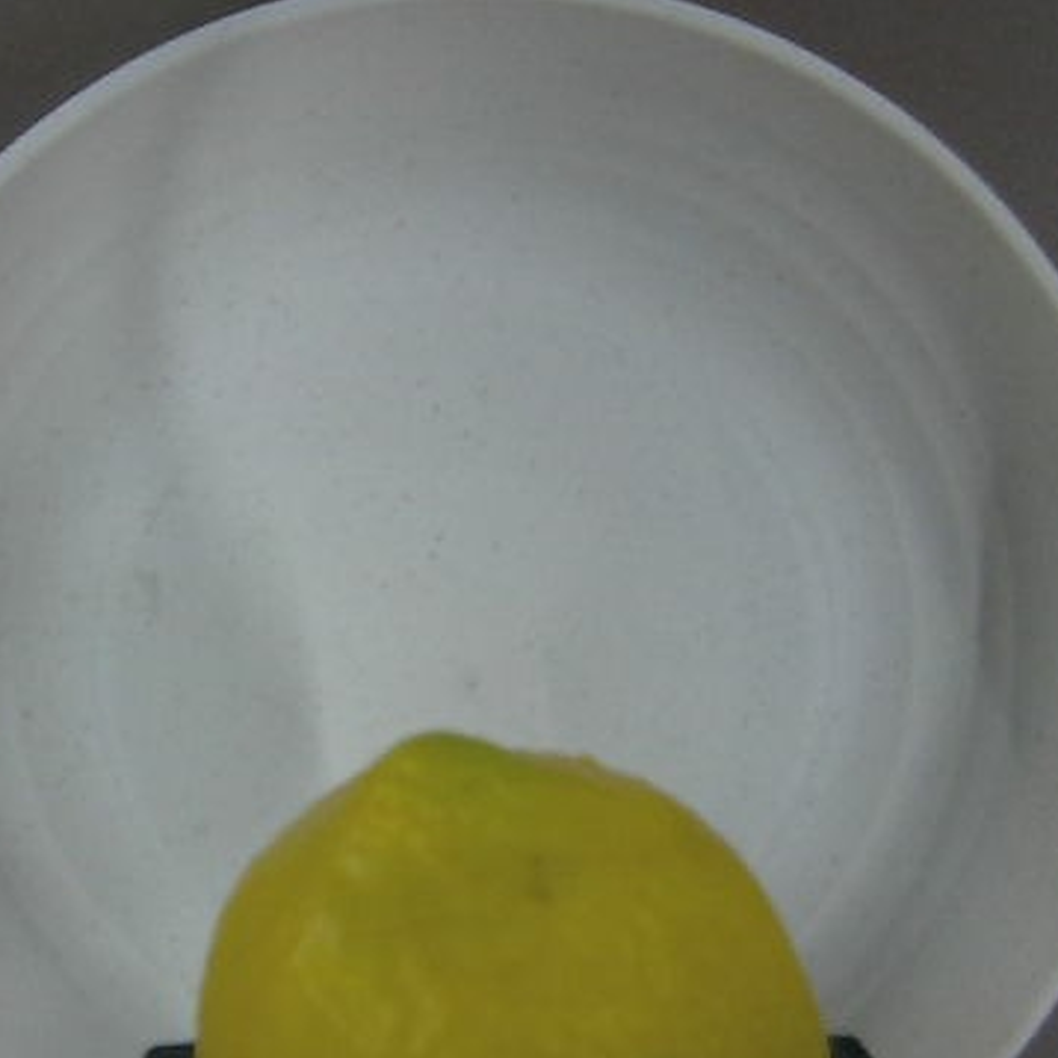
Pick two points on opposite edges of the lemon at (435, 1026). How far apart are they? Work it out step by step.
Actual span ≈ 6.3 cm
Opposite edges: (199, 1026), (823, 1026)
Span in pixels = 823 - 199 = 624 px
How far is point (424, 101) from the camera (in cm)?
19.1
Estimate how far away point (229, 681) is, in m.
0.217
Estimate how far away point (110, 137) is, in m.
0.183
